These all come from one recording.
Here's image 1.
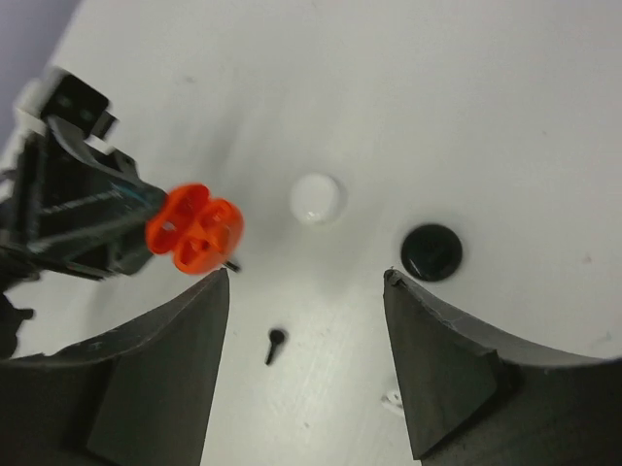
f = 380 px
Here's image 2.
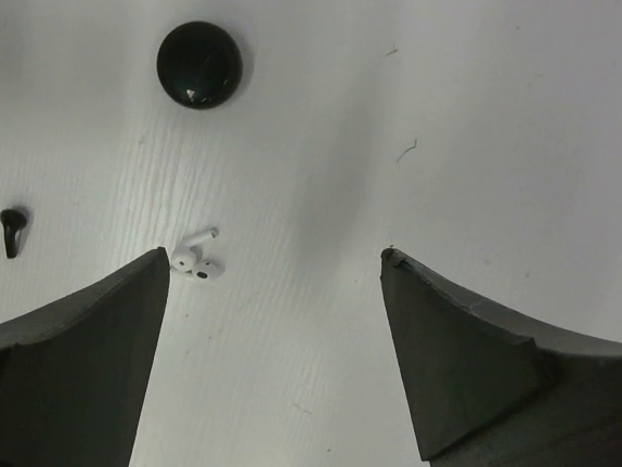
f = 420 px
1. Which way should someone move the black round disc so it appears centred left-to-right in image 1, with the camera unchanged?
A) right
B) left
B)
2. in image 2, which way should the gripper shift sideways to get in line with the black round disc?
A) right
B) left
B)
